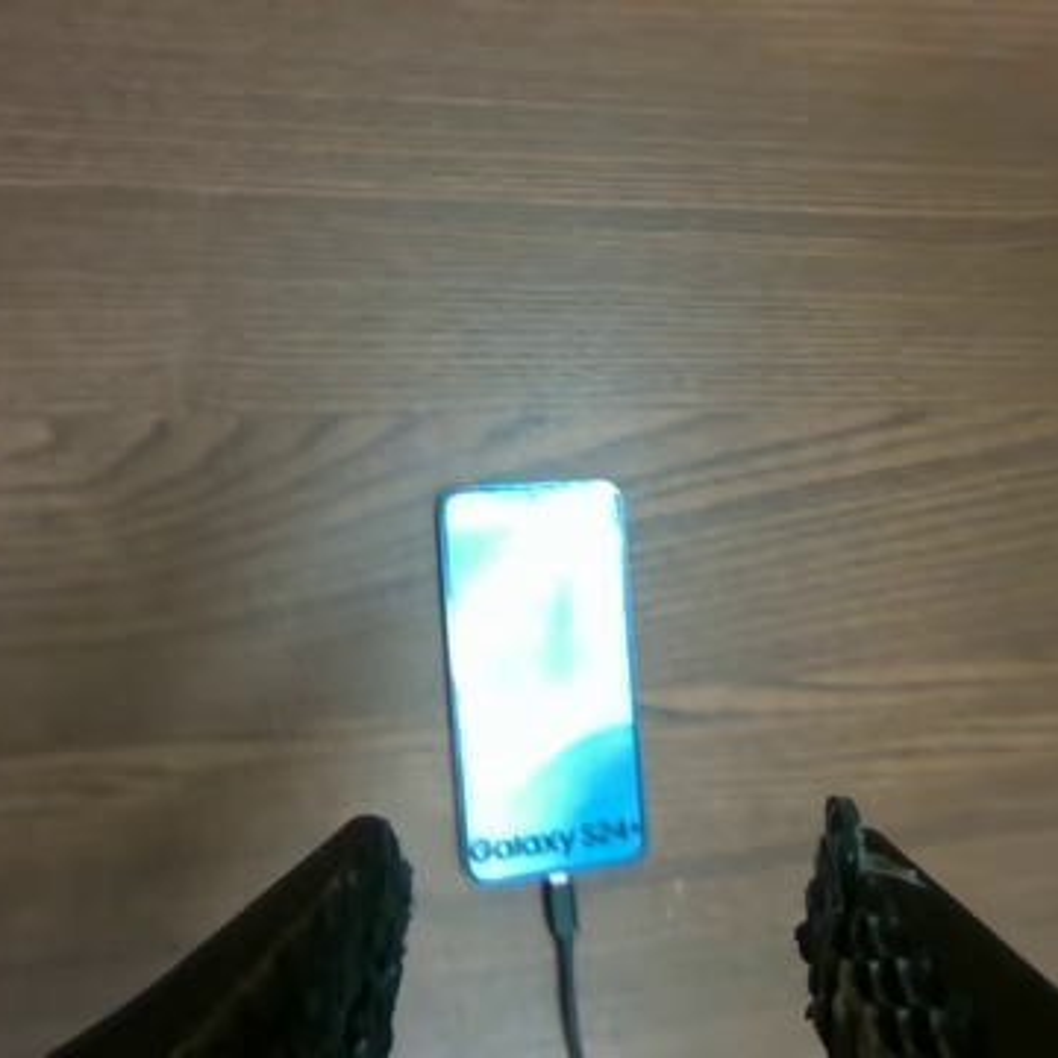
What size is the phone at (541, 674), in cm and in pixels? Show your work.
Actual span ≈ 15.7 cm
Edges: (529, 482), (554, 869)
Apparent span = sqrt((554 - 529)^2 + (869 - 482)^2) = 388 px
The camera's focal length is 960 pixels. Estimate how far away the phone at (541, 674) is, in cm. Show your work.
Distance from the camera = focal length * actual span / apparent span = 960 * 15.7 / 388 = 38.8 cm
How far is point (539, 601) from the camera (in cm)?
39.1
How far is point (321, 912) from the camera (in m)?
0.072
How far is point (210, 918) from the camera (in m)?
0.358
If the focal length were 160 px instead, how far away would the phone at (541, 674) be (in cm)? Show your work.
Distance from the camera = focal length * actual span / apparent span = 160 * 15.7 / 388 = 6.5 cm
